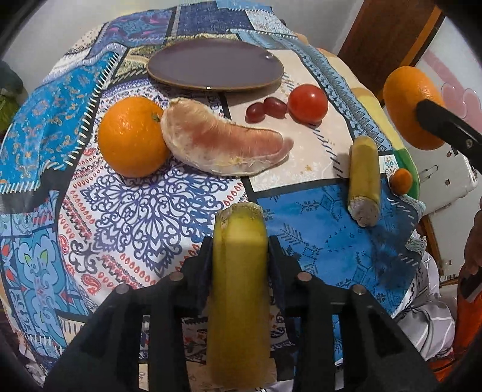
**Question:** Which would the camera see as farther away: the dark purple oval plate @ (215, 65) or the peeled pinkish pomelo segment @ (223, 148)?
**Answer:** The dark purple oval plate.

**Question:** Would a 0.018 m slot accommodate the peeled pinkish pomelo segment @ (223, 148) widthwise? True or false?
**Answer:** False.

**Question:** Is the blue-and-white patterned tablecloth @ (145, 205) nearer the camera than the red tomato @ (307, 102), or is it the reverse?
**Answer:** The blue-and-white patterned tablecloth.

